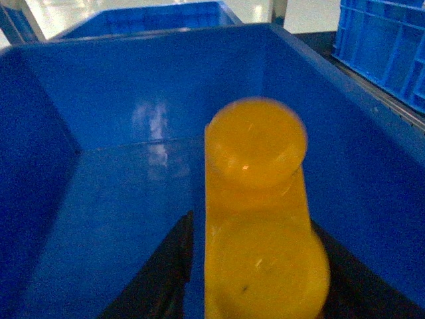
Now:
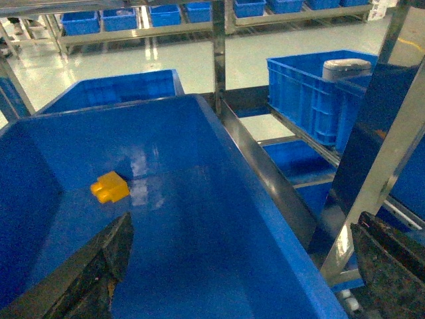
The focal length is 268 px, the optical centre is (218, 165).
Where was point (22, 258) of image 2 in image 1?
[22, 246]
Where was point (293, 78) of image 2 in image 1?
[386, 18]
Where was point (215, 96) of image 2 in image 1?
hidden
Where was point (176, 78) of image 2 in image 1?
[227, 9]
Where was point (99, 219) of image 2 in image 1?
[127, 194]
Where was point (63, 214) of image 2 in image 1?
[80, 182]
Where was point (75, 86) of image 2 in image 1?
[97, 15]
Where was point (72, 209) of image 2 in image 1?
[91, 175]
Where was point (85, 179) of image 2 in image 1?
[109, 136]
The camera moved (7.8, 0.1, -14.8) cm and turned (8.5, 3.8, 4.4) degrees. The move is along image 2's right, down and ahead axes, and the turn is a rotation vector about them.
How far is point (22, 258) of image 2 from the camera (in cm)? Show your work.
In image 1: (22, 246)
Lens distortion: small
Without the rotation = (22, 246) rotated by (-8.5, -3.8, -4.4) degrees = (-12, 316)
Shift in y = 316 - 258 = 58 px
Pixels from centre = 316 - 165 = 151 px
Depth = (focal length * move down - pixels from centre * move ahead) / shift = (268 * 0.1 - 151 * (-14.8)) / 58 = (26.8 - (-2234.8)) / 58 = 2261.6 / 58 = 39.0 cm
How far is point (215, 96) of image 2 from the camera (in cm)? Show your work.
In image 1: hidden, so can't triangulate
Depth ≈ 96.4 cm
